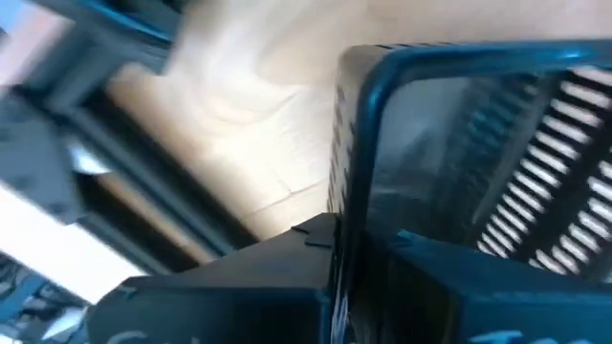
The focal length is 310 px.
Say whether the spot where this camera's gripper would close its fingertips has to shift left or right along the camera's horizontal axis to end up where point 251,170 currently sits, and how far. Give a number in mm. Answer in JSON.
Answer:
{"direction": "left", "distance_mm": 41}

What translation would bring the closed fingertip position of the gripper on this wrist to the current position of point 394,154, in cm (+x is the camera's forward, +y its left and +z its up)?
(3.8, -3.1, 2.9)

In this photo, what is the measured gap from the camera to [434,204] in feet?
0.528

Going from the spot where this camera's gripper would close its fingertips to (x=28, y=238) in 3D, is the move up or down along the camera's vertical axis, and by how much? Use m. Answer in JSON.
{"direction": "down", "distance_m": 0.025}

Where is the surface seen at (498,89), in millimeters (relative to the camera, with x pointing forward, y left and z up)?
(128, -80, 36)

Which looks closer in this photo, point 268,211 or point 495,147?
point 495,147

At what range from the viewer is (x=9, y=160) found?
0.144 metres

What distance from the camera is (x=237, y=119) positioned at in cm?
14.9

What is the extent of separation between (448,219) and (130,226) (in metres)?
0.180

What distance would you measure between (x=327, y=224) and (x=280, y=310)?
0.058 meters

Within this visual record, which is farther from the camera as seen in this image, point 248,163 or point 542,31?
point 248,163

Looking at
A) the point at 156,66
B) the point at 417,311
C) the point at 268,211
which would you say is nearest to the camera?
the point at 417,311

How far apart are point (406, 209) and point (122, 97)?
15.2 cm

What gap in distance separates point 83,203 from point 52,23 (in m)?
0.086

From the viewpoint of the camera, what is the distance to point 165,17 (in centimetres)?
10.4

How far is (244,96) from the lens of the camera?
0.142m

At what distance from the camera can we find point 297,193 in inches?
6.82

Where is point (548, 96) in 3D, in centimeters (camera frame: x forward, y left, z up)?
(12.6, -9.9, 3.2)

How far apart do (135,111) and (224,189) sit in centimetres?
6.0

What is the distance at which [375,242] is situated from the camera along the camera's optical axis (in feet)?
0.239

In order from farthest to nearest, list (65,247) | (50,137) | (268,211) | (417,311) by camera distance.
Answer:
(65,247), (268,211), (50,137), (417,311)

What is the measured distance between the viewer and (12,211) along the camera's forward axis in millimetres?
199

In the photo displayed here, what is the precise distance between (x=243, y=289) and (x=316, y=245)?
0.116ft

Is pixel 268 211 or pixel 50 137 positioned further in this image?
pixel 268 211

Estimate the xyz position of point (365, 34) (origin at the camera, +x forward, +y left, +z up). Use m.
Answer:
(0.122, -0.023, 0.056)

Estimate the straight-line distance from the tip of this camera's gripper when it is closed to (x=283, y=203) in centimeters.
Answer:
7.3

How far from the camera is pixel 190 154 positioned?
0.163 m
